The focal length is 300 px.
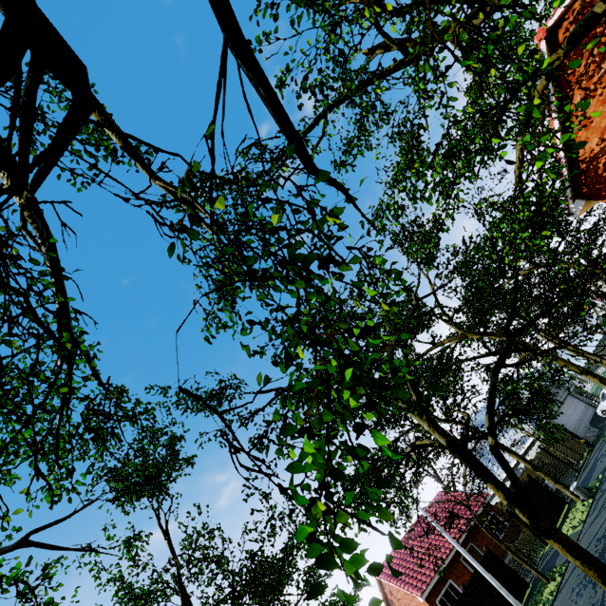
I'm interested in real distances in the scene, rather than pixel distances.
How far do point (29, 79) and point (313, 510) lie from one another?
5688 millimetres

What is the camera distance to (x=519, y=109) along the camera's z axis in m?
4.11

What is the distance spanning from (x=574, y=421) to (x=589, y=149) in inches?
1165

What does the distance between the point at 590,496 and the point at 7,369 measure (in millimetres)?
29173

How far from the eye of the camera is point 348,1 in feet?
22.5

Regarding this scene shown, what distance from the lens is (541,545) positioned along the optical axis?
64.8 feet

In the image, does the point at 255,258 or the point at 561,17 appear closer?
the point at 255,258

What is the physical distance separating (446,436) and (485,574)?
12722 millimetres

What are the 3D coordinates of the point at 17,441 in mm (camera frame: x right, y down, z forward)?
(-4354, 2111, 4644)

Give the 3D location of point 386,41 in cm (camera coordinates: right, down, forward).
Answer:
(209, -655, 761)

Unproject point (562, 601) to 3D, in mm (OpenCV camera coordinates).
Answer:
(11690, 13431, 13653)

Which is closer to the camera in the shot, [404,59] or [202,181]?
[202,181]

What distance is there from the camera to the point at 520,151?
8.21 metres

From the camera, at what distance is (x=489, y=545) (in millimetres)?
24235

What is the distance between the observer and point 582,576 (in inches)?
529

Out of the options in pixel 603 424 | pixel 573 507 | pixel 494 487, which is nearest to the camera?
pixel 494 487

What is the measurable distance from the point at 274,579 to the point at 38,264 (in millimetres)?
14883

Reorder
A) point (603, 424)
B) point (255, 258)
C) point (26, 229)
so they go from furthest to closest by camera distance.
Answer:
point (603, 424) → point (26, 229) → point (255, 258)

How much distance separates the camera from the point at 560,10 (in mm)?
10080

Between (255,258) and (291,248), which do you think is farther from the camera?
(255,258)

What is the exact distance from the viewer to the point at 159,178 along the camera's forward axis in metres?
6.23

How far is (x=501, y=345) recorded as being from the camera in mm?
24096

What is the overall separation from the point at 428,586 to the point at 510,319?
24301 mm
